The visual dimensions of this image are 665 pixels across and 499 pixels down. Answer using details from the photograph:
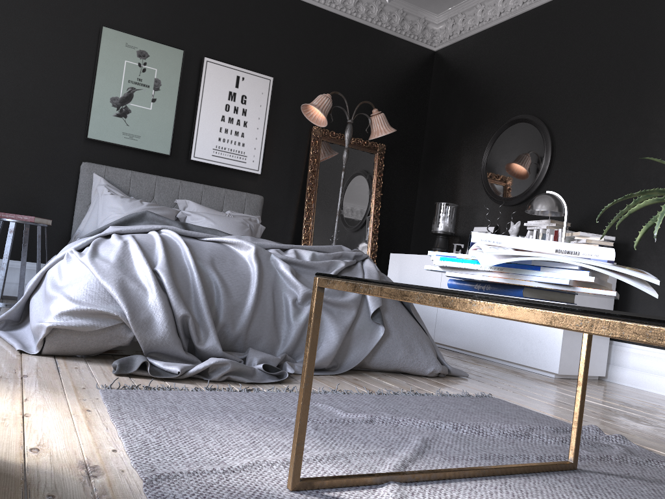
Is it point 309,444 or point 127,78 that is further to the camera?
point 127,78

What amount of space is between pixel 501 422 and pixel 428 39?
18.8 ft

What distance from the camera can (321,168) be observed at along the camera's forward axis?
6.49 metres

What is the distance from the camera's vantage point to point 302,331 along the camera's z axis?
3293 millimetres

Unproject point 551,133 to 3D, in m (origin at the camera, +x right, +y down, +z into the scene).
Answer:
(2.08, -1.21, 5.48)

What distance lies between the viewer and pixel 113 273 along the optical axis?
9.44ft

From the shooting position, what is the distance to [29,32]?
512cm

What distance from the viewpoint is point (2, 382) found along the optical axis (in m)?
2.19

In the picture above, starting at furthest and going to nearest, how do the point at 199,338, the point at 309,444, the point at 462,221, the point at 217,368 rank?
the point at 462,221 > the point at 199,338 > the point at 217,368 > the point at 309,444

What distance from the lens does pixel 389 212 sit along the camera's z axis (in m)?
7.03

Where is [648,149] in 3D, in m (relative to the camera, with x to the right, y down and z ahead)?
(2.52, -0.89, 4.60)

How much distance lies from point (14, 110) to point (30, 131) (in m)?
0.22

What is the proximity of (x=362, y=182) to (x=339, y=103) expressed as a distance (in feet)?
3.10

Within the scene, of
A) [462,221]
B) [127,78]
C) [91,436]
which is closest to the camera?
[91,436]

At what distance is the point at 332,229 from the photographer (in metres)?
6.52

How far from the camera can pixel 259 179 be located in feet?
20.4

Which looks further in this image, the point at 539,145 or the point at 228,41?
the point at 228,41

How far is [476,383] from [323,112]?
3.18m

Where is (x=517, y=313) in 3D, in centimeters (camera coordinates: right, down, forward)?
(28, 8, 88)

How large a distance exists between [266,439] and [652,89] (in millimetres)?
4386

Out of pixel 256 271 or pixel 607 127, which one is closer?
pixel 256 271

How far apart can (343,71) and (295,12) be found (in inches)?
32.7

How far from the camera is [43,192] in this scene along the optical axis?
522 centimetres
